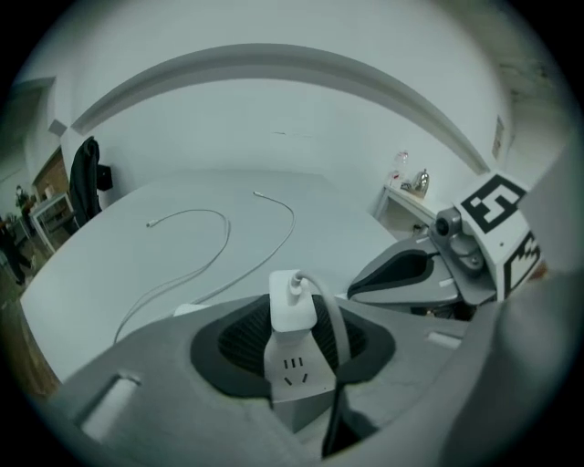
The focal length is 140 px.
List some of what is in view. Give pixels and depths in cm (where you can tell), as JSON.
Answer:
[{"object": "charger", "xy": [293, 306], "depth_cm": 9.2}, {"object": "white cable", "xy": [341, 335]}]

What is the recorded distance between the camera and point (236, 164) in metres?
0.873

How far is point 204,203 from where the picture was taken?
1.228 ft

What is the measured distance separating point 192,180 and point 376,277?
803mm

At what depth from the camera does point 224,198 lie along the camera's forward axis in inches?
16.40

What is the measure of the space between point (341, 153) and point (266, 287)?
3.313ft

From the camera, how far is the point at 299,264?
225 millimetres

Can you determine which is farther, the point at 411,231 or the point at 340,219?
the point at 411,231

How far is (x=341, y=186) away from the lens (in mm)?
1001

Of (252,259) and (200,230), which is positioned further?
(200,230)

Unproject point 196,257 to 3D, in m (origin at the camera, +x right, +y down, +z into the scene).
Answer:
(-0.161, 0.045, 0.206)

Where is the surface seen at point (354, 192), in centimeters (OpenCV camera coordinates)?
(51.1, -31.1, 103.4)

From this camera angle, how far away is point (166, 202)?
36.7 cm

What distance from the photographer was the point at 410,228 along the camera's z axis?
4.062ft

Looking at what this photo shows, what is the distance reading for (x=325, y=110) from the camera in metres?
0.707

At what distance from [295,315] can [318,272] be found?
13.3cm

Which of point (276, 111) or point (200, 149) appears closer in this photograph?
point (276, 111)

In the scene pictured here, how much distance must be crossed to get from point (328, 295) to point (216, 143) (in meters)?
1.092
